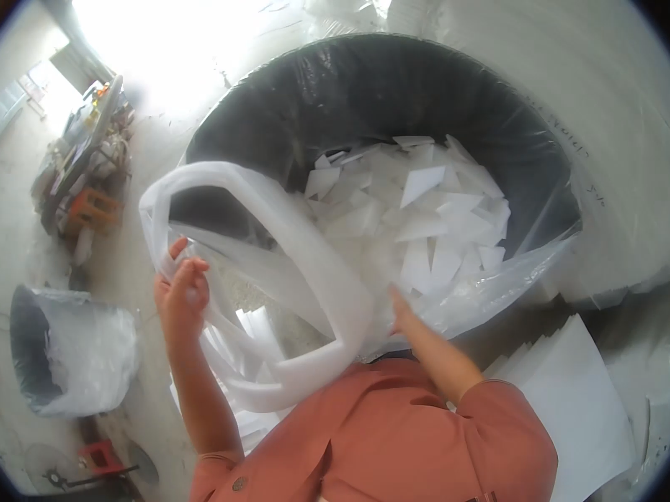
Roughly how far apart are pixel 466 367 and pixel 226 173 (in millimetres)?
607

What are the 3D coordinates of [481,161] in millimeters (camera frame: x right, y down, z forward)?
(540, -328, 797)

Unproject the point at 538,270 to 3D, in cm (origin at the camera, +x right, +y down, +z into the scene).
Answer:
(51.7, 4.9, 50.2)

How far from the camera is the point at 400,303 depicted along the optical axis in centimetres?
59.1

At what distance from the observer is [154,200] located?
0.35m

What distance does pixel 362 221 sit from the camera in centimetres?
95.2

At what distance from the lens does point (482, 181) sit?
31.00 inches

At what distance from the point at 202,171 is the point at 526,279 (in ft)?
2.57

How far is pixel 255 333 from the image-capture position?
1.13 metres

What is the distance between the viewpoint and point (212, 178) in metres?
0.45

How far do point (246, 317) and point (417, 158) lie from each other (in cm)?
107.9

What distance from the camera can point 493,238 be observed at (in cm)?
77.2

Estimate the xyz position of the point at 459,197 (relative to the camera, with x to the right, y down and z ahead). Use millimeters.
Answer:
(423, -181, 791)

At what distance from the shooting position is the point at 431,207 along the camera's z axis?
820 mm

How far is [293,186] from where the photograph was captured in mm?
1098
